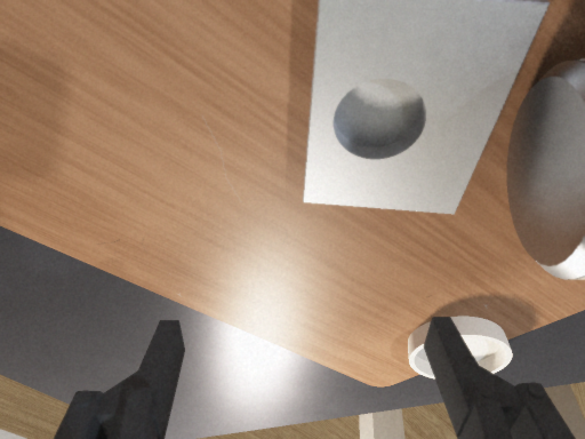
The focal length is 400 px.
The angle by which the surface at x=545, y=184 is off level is 90°.
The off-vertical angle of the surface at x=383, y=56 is 90°.
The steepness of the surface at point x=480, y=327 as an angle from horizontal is 87°.
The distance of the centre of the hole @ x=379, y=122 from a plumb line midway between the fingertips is 6.1 cm.
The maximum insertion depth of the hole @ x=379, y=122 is 0.8 cm.
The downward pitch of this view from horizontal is 45°.
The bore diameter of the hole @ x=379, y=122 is 3.2 cm.
